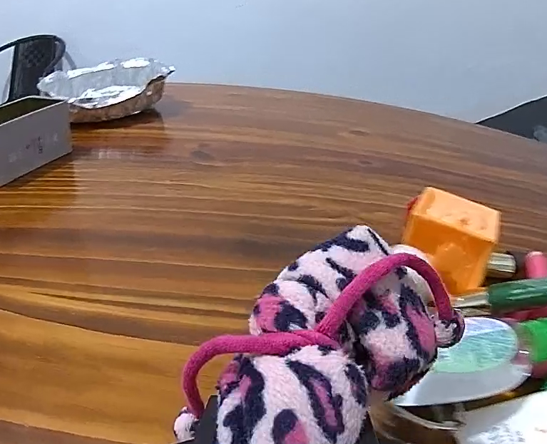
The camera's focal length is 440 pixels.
Prompt: For this image, determine the depth of the wooden table at (65,335). Report lengths in inches. Roughly is fine.
Response: 8

Prompt: Any idea how far the wooden table at (65,335) is from the point at (384,264) in inches? Roughly is fine.
Response: 7

Prompt: Which is further off, the point at (136,259) or the point at (395,102)?
Response: point at (395,102)

Prompt: What is the direct line distance between the point at (241,366) and the point at (395,102) in inches? Roughly is fine.
Response: 76

Prompt: Guess how far the point at (58,355) is from the lens. Report lengths in inches. Roughly is fine.
Response: 8

Prompt: Need the closer of the point at (241,366) and the point at (244,297) to the camera.
Response: point at (241,366)

Prompt: What's the depth of the point at (384,264) in this frame in inches? Roughly is fine.
Response: 5

Prompt: Determine the distance from the point at (397,311) to the point at (58,355). Report lengths in inches. Roughly is fine.
Response: 7

